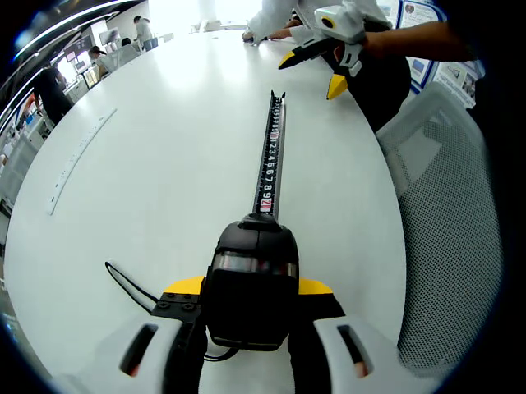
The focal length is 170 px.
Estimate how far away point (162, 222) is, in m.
0.161
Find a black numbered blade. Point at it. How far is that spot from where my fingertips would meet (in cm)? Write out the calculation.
Where the fingertips would meet: at (260, 281), depth ≈ 11.6 cm
Black numbered blade: at (267, 190), depth ≈ 17.5 cm
Forward = object depth − fingertip depth = 17.5 − 11.6 = 5.9 cm
Right of the fingertips ≈ 0.8 cm
Down from the fingertips ≈ -6.8 cm
Straight-line distance = √(forward² + right² + down²) = √(5.9² + 0.8² + (-6.8)²) = 9.0 cm
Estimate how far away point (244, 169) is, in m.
0.196
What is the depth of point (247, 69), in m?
0.359
